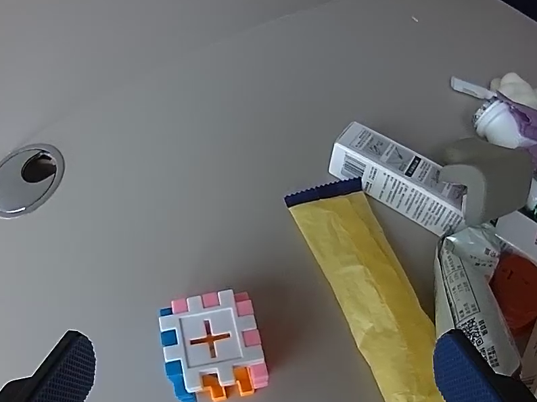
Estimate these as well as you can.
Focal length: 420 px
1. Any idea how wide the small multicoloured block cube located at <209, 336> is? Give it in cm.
Approx. 4.0 centimetres
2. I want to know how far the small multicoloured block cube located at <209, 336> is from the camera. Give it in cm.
Approx. 16.4 centimetres
